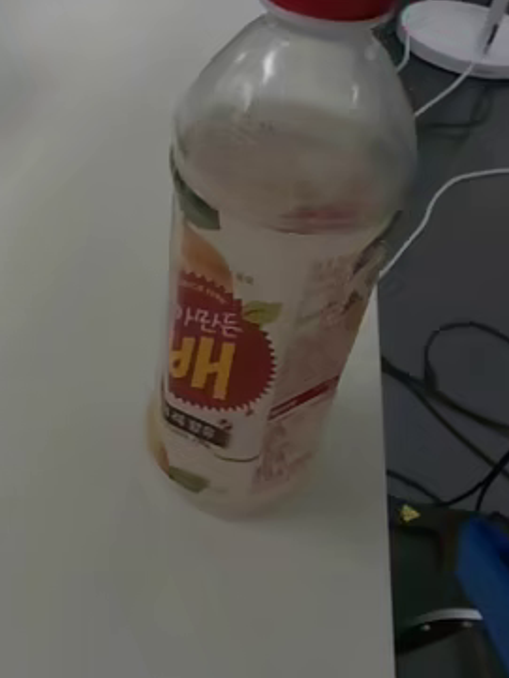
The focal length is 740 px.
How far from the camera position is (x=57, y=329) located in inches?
13.40

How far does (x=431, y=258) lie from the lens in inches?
63.62

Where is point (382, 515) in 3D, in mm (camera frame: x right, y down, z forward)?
(50, 70, 299)

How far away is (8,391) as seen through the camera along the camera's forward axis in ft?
1.021

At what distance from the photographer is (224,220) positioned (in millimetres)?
191

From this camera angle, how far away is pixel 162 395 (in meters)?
0.263

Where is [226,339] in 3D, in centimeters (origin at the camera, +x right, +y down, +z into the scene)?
(-0.9, 0.0, 22.4)

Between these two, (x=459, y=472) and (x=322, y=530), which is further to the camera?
(x=459, y=472)

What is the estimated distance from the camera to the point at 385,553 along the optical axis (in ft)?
0.944

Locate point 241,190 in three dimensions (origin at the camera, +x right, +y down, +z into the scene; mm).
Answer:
(-3, -37, 185)

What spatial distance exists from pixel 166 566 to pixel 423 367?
3.839 ft

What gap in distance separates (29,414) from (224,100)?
175 millimetres

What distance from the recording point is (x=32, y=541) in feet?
0.874

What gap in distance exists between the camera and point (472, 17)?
7.963 ft

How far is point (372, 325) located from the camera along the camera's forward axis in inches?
14.85

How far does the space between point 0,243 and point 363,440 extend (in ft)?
0.685

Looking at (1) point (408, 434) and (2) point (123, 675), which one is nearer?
(2) point (123, 675)

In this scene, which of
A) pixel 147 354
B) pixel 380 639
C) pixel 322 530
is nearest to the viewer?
pixel 380 639

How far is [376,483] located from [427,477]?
94.9cm

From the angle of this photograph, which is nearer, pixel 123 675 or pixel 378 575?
pixel 123 675

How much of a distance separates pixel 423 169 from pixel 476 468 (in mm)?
886

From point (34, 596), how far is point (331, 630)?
105 millimetres

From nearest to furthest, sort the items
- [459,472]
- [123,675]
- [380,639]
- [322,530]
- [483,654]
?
[123,675], [380,639], [322,530], [483,654], [459,472]
